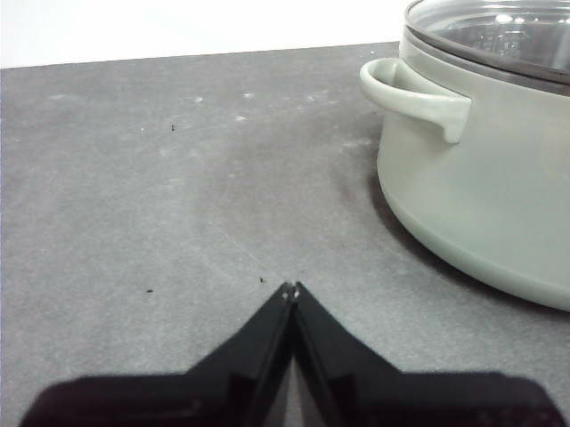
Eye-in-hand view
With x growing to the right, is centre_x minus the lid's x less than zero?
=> Yes.
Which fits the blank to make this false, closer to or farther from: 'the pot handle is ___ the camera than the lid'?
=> Farther from.
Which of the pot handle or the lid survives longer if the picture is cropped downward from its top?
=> The pot handle.
